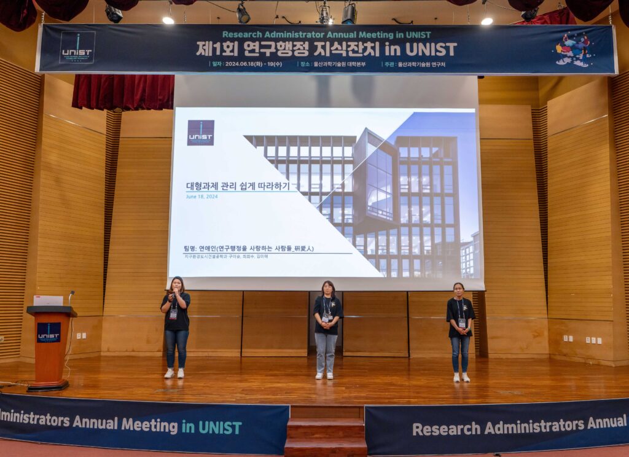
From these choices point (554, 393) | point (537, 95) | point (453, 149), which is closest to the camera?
point (554, 393)

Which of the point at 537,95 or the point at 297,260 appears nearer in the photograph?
the point at 297,260

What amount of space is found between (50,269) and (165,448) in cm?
496

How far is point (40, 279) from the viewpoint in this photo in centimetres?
792

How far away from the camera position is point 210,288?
750cm

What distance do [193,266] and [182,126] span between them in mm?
2355

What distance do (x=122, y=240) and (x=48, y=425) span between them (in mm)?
4943

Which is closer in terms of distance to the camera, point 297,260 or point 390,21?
point 297,260

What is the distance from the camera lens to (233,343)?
8938mm

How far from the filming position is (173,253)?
7598 mm

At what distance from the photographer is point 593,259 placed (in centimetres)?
816

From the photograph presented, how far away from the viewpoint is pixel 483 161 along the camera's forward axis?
9.49 m

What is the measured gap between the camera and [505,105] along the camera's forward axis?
31.7 ft

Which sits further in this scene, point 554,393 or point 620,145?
point 620,145

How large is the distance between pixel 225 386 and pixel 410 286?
3222 mm

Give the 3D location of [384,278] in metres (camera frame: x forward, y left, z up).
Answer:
(7.45, -1.10, -0.79)

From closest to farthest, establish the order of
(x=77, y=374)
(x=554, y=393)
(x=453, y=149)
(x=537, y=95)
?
(x=554, y=393)
(x=77, y=374)
(x=453, y=149)
(x=537, y=95)

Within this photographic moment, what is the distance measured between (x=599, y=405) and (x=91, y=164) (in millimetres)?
8770

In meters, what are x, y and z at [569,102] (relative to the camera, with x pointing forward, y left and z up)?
(8.91, -4.81, 2.38)

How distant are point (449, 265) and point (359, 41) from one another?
3.69 meters

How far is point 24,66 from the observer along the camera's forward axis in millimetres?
8156

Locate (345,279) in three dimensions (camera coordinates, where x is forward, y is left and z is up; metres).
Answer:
(7.39, -0.49, -0.79)

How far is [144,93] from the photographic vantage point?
28.6 feet
